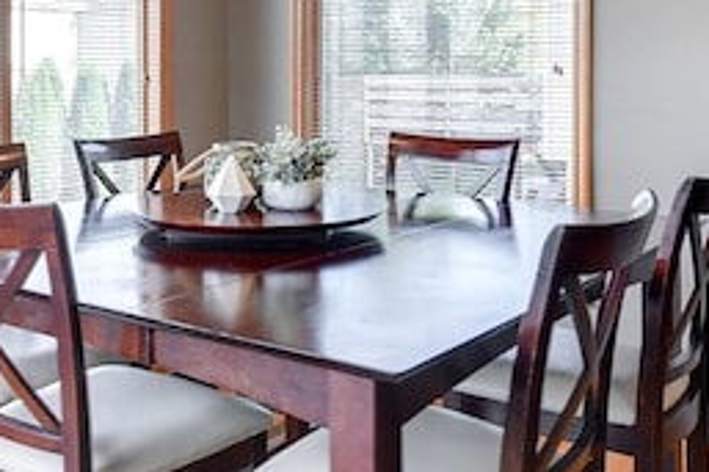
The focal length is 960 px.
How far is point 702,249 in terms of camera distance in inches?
80.1

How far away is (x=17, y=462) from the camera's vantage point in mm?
1667

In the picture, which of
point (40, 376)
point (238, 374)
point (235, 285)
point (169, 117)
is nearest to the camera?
point (238, 374)

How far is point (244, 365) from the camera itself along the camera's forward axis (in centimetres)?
147

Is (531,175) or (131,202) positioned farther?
(531,175)

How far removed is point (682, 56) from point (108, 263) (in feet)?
6.97

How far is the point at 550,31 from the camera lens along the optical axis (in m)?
3.44

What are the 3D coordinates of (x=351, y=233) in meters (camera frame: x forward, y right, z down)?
(2.28, -0.01, -0.01)

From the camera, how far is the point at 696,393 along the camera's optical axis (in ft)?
7.08

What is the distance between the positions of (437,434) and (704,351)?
2.22ft

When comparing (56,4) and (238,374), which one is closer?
(238,374)

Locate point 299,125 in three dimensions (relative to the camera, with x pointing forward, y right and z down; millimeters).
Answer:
(4051, -237, -472)

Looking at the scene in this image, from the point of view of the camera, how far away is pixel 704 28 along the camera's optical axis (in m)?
3.15

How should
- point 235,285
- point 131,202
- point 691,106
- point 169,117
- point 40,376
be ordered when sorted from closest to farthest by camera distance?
1. point 235,285
2. point 40,376
3. point 131,202
4. point 691,106
5. point 169,117

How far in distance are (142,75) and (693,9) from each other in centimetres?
208

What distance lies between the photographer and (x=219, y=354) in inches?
58.6

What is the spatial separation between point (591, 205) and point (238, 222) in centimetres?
167

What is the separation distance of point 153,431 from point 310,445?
28 centimetres

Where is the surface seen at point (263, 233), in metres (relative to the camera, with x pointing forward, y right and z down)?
(2.08, -0.20, -0.01)

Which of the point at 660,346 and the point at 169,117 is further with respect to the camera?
the point at 169,117

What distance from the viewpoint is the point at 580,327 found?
156 centimetres

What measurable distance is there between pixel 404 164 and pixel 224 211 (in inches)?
64.5

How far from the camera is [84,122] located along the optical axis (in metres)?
3.59
